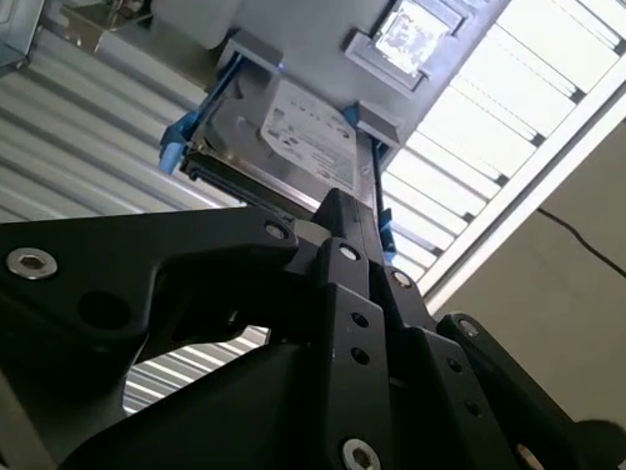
[request] Which is further into the scene, pixel x=35, y=53 or pixel x=15, y=203?
[reply] pixel x=15, y=203
[request] Along the viewing direction, how far away is pixel x=145, y=76? Round it.
[reply] 14 in
[request] What's the camera depth reading for pixel x=617, y=254? Round it.
[reply] 54 in
